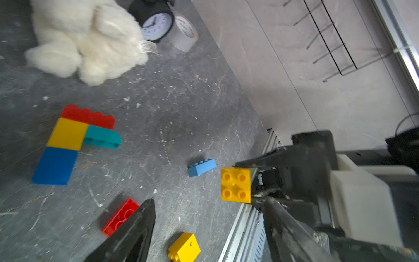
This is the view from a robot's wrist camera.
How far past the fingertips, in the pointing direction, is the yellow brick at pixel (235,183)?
4.6 centimeters or so.

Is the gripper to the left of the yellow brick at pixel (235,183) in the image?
Yes.

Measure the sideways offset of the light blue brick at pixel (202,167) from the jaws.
Something like 1.6 centimeters to the left.

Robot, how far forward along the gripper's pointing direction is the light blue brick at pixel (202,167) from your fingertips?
Around 19.3 centimeters forward.

